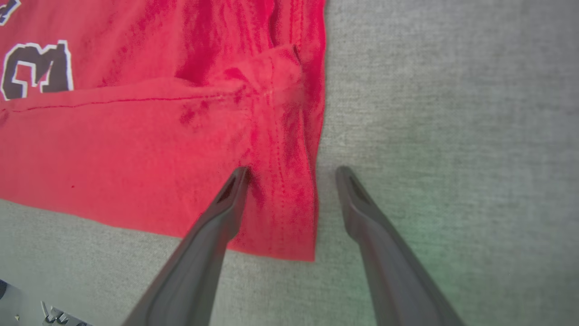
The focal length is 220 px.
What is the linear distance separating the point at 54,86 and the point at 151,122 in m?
0.083

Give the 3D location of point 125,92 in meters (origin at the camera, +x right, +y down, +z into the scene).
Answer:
(-0.087, -0.036, 0.116)

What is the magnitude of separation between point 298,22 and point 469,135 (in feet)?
0.276

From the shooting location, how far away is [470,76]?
0.084 meters

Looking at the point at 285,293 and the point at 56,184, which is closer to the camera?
the point at 285,293

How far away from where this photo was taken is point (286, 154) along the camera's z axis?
9.8cm

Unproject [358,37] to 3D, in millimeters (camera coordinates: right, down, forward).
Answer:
(30, -52, 93)

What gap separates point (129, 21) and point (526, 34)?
0.182 m

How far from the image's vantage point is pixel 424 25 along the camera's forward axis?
0.286ft

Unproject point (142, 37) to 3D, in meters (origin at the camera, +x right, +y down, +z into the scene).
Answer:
(-0.078, -0.065, 0.115)

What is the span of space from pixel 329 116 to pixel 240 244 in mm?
74

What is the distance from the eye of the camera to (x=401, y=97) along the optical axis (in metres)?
0.089

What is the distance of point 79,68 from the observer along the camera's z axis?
0.416 ft

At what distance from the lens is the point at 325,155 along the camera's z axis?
0.319ft

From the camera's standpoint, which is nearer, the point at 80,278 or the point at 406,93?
the point at 406,93

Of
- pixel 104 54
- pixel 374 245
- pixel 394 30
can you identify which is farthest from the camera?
pixel 104 54

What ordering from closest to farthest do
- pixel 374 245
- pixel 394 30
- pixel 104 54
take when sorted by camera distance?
pixel 374 245 < pixel 394 30 < pixel 104 54

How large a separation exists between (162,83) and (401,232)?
0.130m

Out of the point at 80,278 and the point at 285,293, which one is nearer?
the point at 285,293

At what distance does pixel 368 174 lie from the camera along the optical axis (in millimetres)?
94

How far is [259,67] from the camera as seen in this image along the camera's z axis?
97 mm

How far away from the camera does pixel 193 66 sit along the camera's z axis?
0.349 feet

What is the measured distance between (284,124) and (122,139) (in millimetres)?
91
